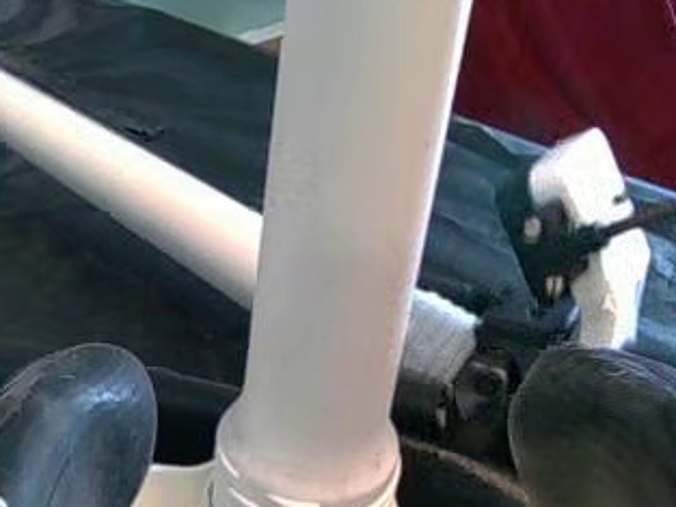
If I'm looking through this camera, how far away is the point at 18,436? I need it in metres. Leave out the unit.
0.071

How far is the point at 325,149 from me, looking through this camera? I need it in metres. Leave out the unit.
0.174

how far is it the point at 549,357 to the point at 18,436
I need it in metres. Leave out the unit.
0.058

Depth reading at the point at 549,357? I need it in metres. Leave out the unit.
0.099

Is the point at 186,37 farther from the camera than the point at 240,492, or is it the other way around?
point at 186,37

